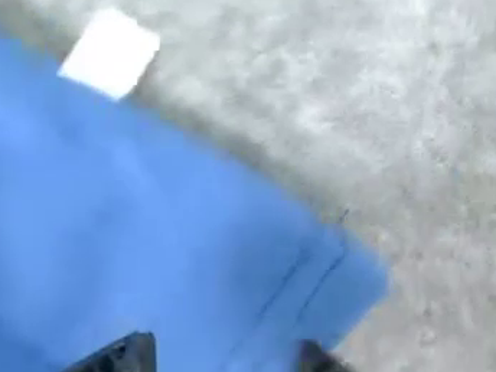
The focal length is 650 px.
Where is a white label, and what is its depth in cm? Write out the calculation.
Position in the image: (107, 52)
Endpoints: (91, 87), (133, 18)
Apparent size = √((133 - 91)² + (87 - 18)²) = 81 px
Real size ≈ 1.7 cm
Distance = focal length × real size / apparent size = 650 × 1.7 / 81 = 13.6 cm
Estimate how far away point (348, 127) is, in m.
0.150
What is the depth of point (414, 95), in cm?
14.9
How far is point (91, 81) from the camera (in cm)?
14.2
